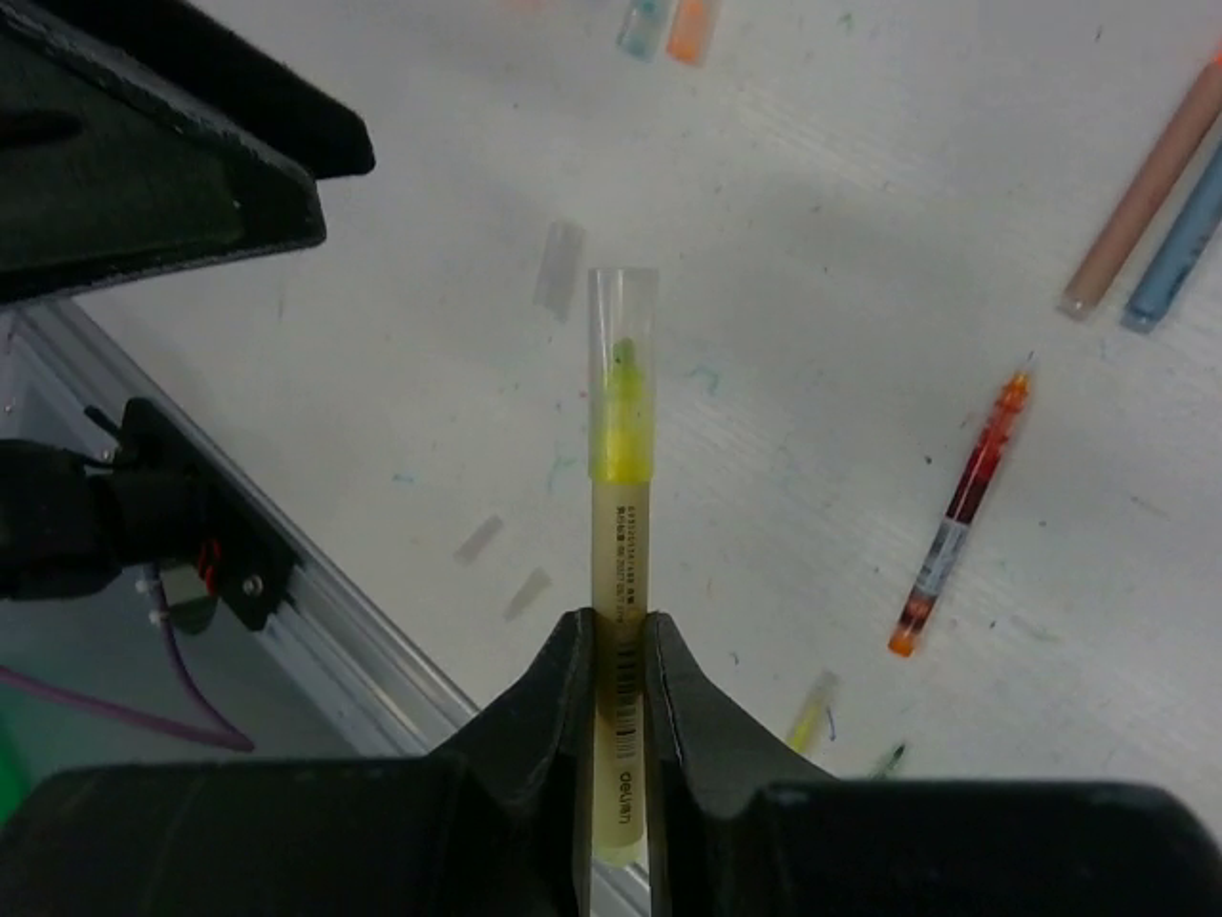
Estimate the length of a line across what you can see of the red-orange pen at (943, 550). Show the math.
Actual span ≈ 12.1 cm
Edges: (898, 654), (1029, 359)
Span in the image = √((1029 - 898)² + (654 - 359)²) = 323 px
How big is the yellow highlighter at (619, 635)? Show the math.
Actual span ≈ 11.4 cm
Edges: (617, 864), (624, 270)
Span in the image = √((624 - 617)² + (864 - 270)²) = 594 px
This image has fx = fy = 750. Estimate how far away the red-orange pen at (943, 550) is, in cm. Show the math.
Depth = focal length · actual span / span in the image = 750 · 12.1 / 323 = 28.1 cm
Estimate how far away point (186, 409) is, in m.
0.54
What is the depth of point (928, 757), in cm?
29.9
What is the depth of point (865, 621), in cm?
30.6
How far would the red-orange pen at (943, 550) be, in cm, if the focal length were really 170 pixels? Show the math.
Depth = focal length · actual span / span in the image = 170 · 12.1 / 323 = 6.4 cm
